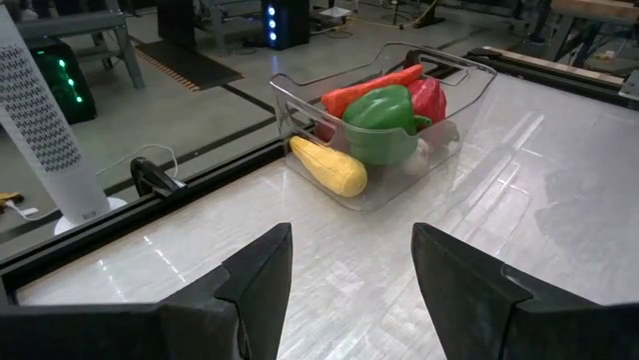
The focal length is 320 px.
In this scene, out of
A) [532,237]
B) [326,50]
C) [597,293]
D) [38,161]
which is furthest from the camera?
[326,50]

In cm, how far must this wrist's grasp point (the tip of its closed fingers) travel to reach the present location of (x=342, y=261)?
20.3

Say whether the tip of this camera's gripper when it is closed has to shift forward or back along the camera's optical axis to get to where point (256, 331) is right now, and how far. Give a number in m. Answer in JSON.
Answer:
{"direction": "back", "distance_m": 0.041}

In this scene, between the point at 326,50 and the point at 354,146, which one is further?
the point at 326,50

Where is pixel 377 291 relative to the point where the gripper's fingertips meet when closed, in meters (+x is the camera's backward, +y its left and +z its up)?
(-0.172, -0.038, -0.075)

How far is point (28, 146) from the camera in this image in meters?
0.99

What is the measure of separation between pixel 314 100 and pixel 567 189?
0.34 m

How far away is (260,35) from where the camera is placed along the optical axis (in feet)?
10.91

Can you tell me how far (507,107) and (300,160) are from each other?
40.7cm

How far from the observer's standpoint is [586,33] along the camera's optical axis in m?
2.08

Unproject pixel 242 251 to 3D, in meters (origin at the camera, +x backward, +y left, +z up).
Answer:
(-0.083, 0.021, -0.018)

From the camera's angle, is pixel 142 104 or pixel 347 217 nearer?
pixel 347 217

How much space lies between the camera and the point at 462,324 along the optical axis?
0.07 m

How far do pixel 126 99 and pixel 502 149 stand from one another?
257.4 cm

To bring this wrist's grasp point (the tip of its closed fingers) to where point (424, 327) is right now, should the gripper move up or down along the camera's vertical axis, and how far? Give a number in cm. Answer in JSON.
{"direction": "down", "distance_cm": 9.6}

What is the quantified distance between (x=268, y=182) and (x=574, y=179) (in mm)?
391

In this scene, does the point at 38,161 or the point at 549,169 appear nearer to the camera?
the point at 549,169

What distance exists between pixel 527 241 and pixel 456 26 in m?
4.51

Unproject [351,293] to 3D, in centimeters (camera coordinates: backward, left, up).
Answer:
(-27.9, -2.5, -9.5)

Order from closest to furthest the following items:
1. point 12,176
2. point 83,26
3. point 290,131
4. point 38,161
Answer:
point 290,131, point 38,161, point 12,176, point 83,26

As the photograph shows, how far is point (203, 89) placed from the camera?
2.47 metres

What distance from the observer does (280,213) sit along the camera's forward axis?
0.35 m

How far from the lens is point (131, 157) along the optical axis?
178.3cm

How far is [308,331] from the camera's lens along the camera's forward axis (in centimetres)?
25.3

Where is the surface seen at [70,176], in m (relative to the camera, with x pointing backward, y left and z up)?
(-1.122, 0.885, 0.023)

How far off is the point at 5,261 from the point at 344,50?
3332 mm

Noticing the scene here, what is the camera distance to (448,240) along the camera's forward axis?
0.291 ft
